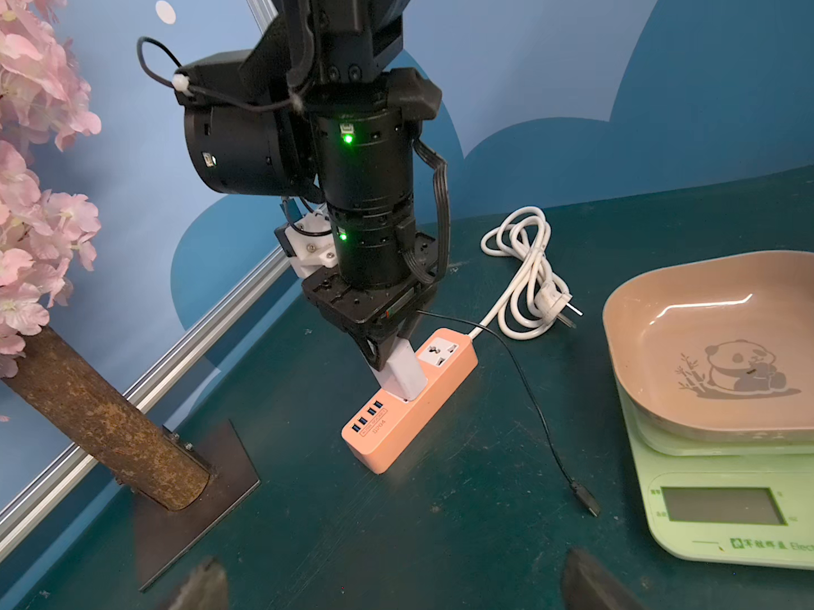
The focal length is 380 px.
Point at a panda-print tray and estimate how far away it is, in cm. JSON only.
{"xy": [770, 345], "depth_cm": 25.3}
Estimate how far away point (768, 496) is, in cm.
21.3
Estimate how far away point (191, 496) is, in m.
0.401
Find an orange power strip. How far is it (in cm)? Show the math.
Position in the image: (388, 422)
Edge pixels: (357, 457), (464, 334)
Apparent size = sqrt((464 - 357)^2 + (457 - 334)^2) = 163 px
Real size: about 15.3 cm
Depth = focal length * real size / apparent size = 380 * 15.3 / 163 = 35.7 cm
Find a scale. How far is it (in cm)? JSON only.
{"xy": [763, 504], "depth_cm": 21.2}
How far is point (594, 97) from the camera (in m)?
0.470
